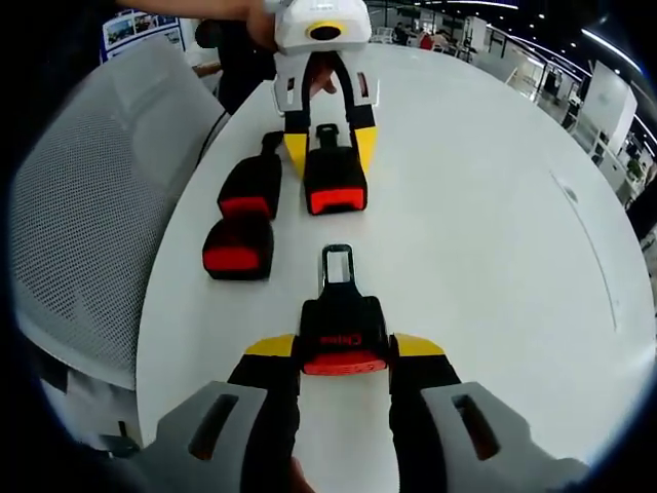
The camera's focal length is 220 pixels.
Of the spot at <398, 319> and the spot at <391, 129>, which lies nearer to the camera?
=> The spot at <398, 319> sits closer.
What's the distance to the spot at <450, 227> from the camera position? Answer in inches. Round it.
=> Maybe 7 inches.
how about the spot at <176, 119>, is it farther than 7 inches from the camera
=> Yep.
